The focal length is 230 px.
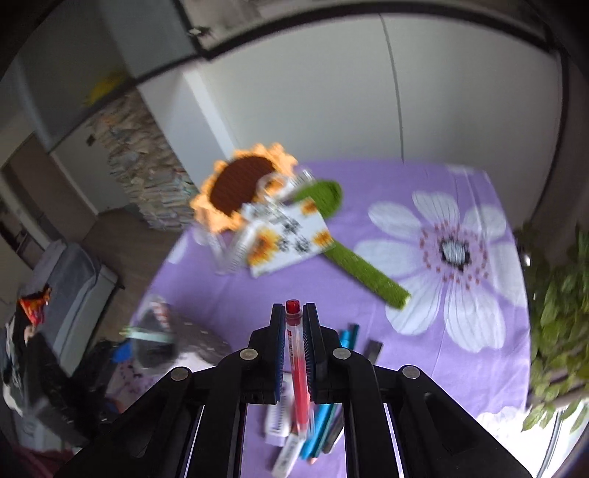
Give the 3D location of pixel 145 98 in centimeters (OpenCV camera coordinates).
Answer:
(-51.1, -53.1, 52.4)

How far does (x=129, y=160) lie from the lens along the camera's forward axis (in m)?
0.972

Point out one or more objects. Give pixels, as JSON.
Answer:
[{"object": "red pen", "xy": [296, 368]}, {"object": "potted plant", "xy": [560, 313]}]

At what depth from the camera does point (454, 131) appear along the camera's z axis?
41.8 cm

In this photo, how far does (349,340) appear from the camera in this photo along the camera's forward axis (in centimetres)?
20.8

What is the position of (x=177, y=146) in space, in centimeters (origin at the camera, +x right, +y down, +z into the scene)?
(-42.1, -38.3, 68.9)

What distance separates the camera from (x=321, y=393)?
66 millimetres

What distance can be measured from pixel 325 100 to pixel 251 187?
1.181 ft

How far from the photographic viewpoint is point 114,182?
5.897 ft

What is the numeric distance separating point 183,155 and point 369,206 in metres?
0.714

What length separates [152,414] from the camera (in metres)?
0.046

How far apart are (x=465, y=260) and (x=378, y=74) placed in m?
0.460

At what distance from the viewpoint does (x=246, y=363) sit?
72 millimetres

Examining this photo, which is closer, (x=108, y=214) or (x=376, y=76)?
(x=376, y=76)

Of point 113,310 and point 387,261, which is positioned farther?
point 113,310

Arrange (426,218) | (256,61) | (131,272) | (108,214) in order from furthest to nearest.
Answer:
(108,214)
(131,272)
(256,61)
(426,218)

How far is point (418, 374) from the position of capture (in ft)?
0.203

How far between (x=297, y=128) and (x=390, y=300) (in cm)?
55.7
